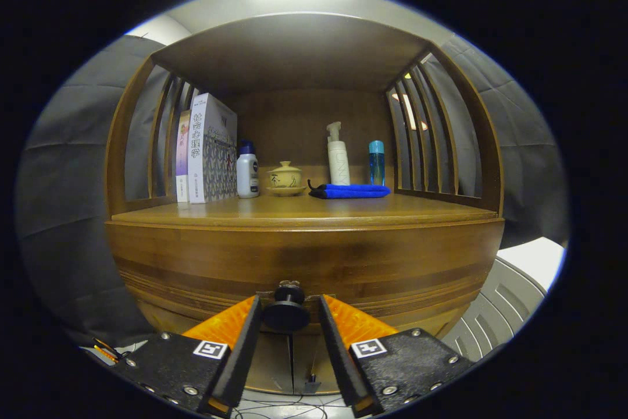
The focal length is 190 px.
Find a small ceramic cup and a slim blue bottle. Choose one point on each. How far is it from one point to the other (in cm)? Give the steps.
Small ceramic cup: pixel (284, 175), depth ≈ 36.8 cm
Slim blue bottle: pixel (374, 146), depth ≈ 35.9 cm
Gap across the image ≈ 21.3 cm
Depth gap = 36.8 - 35.9 = 0.9 cm
Straight-line distance = √(gap across the image² + depth gap²) = √(21.3² + 0.9²) = 21.3 cm
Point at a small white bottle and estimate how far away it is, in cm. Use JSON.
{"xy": [248, 188], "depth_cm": 36.8}
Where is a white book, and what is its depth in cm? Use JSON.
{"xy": [211, 149], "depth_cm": 31.7}
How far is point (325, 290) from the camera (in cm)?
15.5
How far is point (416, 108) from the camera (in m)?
0.266
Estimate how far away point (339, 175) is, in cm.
39.3
